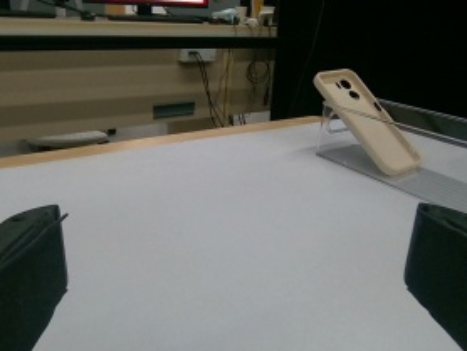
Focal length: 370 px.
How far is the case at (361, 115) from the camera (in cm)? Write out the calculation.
Physical span ≈ 17.2 cm
Edges: (326, 71), (406, 172)
Apparent span = √((406 - 326)² + (172 - 71)²) = 129 px
Depth = focal length × physical span / apparent span = 370 × 17.2 / 129 = 49.3 cm
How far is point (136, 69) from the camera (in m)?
1.496
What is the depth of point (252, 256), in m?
0.285
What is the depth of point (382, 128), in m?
0.477
